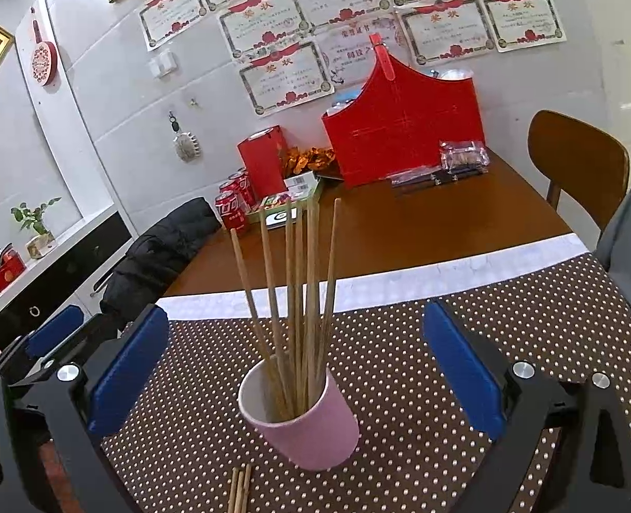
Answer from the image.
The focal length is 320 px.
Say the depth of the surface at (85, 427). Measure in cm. 5.0 centimetres
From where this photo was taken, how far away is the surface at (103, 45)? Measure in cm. 87.2 centimetres
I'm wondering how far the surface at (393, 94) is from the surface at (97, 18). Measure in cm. 122.5 centimetres
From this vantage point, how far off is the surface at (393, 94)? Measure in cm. 68.0 centimetres
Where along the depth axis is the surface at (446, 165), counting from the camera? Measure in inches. 28.1 inches
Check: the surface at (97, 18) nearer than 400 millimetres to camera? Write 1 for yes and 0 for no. 0
